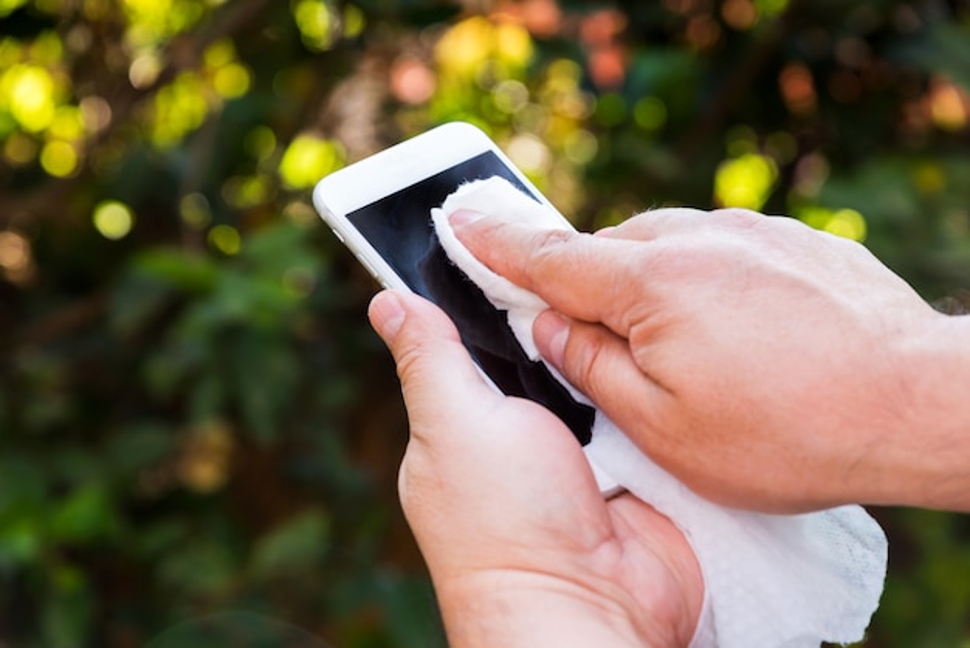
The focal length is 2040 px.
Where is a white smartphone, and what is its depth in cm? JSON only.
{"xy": [425, 268], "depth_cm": 64.0}
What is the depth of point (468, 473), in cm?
58.1
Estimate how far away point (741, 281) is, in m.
0.57
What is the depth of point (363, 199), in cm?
65.5
